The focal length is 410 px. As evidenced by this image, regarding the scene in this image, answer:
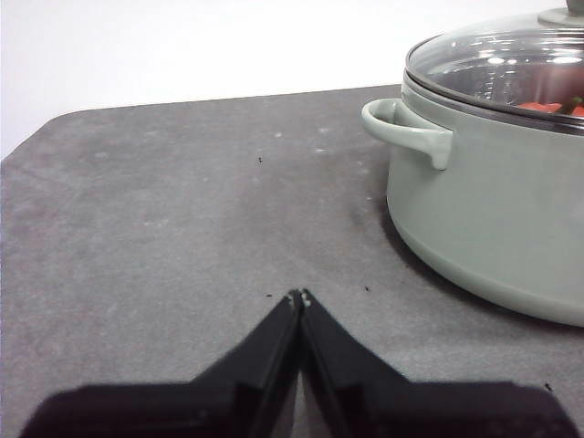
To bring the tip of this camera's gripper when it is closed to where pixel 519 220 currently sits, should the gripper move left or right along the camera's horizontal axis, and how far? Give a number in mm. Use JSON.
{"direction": "right", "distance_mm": 123}

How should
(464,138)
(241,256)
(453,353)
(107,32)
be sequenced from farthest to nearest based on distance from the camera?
(107,32), (241,256), (453,353), (464,138)

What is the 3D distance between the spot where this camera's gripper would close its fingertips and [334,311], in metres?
0.170

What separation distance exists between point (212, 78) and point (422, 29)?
380 millimetres

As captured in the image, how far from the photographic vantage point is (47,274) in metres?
0.348

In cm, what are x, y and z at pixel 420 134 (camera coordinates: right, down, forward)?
(7.2, -5.1, 24.7)

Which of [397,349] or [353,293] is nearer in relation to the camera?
[397,349]

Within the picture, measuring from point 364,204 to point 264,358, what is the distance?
0.337 metres

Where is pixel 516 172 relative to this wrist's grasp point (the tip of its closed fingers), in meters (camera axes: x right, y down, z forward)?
(0.116, -0.052, 0.090)

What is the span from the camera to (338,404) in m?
0.072

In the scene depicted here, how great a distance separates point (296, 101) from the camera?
0.703 meters

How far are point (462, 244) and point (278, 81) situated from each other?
569 mm

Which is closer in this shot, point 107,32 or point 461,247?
point 461,247

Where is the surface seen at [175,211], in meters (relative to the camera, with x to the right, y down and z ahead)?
(-0.126, -0.008, 0.423)

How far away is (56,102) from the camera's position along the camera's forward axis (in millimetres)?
715

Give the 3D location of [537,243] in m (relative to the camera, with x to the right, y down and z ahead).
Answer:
(0.132, 0.013, 0.232)

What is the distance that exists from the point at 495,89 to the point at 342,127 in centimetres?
25.5

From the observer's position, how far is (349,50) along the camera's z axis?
0.739m

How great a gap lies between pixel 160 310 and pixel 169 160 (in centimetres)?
27.3

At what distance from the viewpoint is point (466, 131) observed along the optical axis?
235 millimetres

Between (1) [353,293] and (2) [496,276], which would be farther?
(1) [353,293]

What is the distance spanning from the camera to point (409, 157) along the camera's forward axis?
0.939 ft

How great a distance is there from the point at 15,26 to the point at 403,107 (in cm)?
67.2

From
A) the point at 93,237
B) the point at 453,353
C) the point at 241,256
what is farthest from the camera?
the point at 93,237

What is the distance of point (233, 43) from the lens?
70.6cm

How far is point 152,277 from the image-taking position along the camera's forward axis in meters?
0.338

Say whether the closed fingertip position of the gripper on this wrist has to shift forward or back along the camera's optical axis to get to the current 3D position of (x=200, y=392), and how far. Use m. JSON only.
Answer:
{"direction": "back", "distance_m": 0.077}
